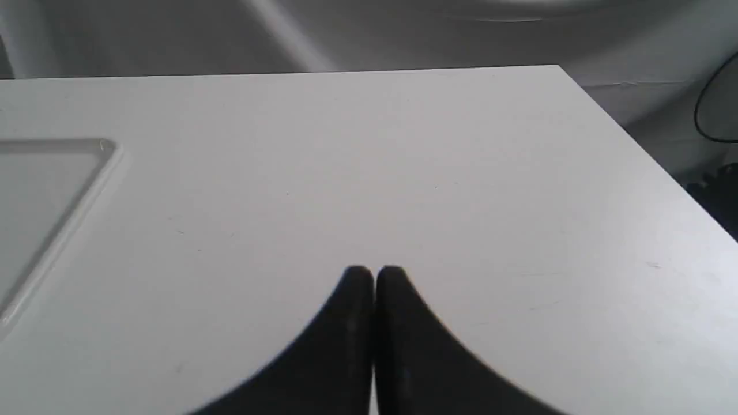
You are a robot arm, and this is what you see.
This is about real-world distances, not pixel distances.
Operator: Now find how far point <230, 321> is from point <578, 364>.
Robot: Roughly 21.1 cm.
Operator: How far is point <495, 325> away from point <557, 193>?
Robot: Roughly 17.3 cm.
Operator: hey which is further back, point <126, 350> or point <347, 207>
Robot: Point <347, 207>.
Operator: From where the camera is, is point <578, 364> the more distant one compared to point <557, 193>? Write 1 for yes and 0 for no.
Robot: 0
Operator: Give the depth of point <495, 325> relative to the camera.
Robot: Roughly 32.7 cm.
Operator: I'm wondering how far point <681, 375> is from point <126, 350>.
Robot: Roughly 32.3 cm.
